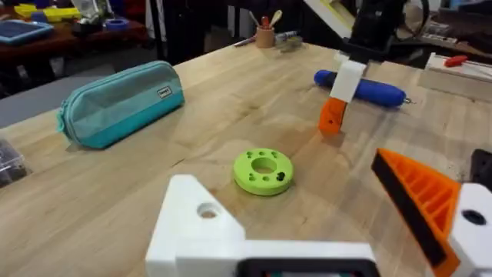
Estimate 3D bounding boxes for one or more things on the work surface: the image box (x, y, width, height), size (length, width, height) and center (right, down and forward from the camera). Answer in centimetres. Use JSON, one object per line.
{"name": "green round disc", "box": [233, 149, 61, 47], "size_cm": [8.4, 8.2, 2.1], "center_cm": [2.5, 5.2, 41.7]}

